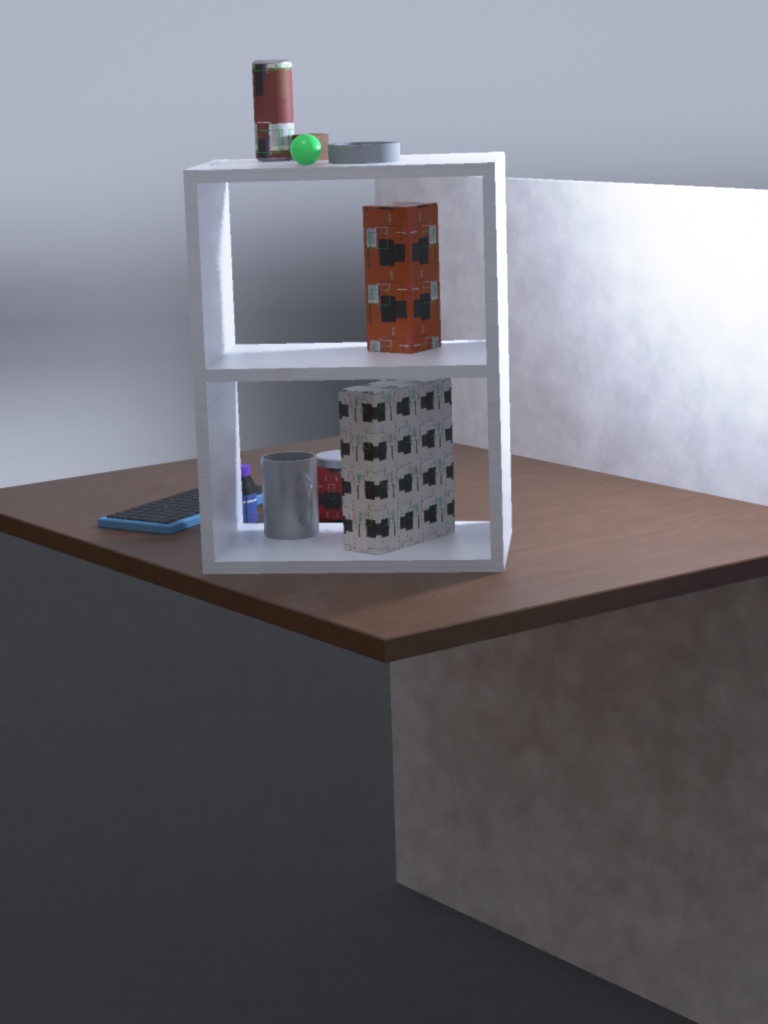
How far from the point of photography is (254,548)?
10.183 feet

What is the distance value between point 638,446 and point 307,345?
64.7cm

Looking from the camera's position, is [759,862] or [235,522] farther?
[759,862]

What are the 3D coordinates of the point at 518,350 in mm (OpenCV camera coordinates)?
(222, -267, 3770)

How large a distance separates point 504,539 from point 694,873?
85.7cm

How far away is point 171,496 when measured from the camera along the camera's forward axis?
136.78 inches

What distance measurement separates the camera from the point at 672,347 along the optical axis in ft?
11.378

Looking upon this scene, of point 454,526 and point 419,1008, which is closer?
point 454,526

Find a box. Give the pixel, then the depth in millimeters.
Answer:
(402, 277), 3045 millimeters

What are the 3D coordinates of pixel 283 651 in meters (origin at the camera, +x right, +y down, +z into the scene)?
(-0.261, 0.362, 5.933)

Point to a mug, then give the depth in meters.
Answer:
(290,495), 3.136 meters

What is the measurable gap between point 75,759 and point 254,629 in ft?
3.763

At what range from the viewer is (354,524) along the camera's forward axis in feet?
10.028

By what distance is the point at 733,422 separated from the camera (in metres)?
3.384

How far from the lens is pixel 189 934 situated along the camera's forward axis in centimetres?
407.6

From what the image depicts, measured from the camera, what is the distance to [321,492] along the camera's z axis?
10.910 ft

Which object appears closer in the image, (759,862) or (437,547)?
(437,547)

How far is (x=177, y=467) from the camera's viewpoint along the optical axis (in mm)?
3802

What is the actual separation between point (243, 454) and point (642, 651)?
775mm
